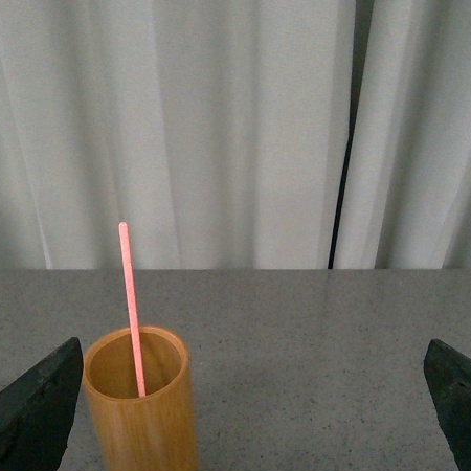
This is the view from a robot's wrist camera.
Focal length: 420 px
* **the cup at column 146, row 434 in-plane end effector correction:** Left 2 inches, then down 7 inches
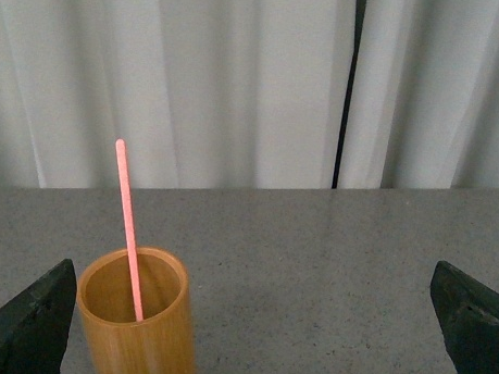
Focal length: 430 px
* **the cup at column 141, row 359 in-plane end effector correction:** Left 2 inches, then down 7 inches
